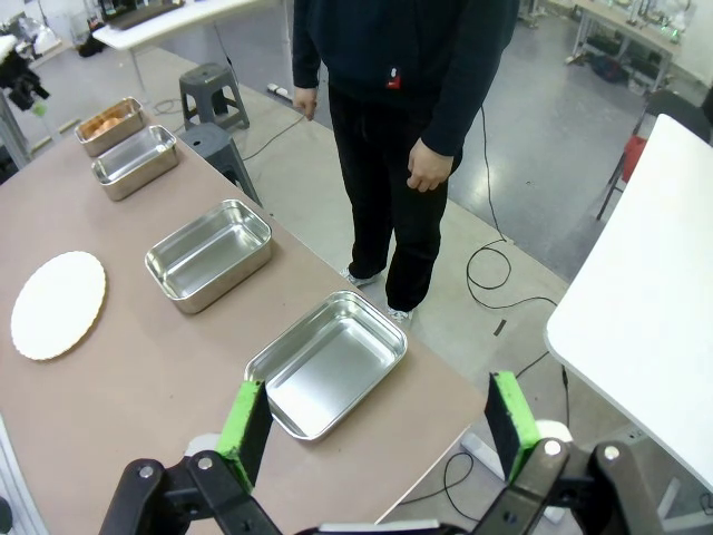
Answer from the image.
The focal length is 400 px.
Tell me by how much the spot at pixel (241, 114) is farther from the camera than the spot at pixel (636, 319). about 5.7 feet
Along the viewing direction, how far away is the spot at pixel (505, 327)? about 5.1 feet
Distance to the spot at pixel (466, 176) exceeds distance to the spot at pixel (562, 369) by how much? about 2.2 feet
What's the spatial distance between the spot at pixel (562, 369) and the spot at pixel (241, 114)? about 7.3 feet
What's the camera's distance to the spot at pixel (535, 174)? about 7.0 feet
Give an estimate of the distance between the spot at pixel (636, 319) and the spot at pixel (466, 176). about 5.4 feet
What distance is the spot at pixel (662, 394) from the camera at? about 1.6 feet
